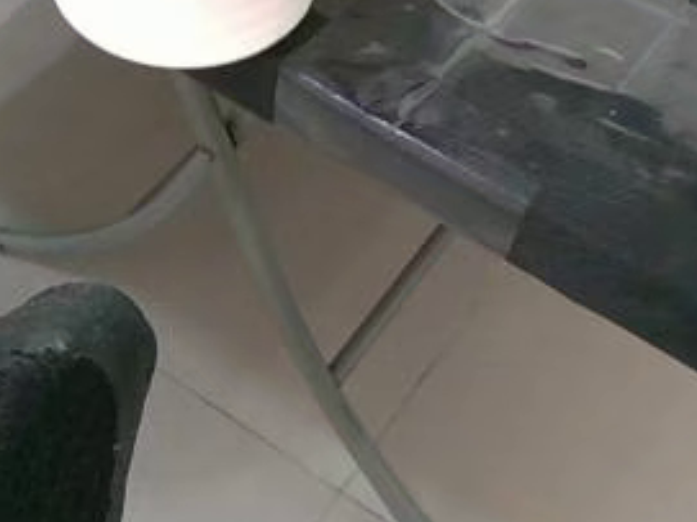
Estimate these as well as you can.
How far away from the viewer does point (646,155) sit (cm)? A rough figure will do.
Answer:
Approx. 22 centimetres
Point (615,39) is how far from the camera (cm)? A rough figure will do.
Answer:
Approx. 24 centimetres
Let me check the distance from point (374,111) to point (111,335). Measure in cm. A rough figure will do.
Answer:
Approx. 14 centimetres
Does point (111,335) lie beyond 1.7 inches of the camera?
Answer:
Yes
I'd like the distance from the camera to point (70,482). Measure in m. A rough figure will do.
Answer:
Approx. 0.08 metres
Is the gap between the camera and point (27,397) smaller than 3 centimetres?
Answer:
No
